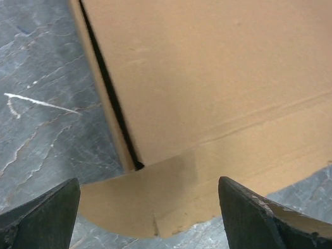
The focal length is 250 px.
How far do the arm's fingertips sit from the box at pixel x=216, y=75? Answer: 3.6 in.
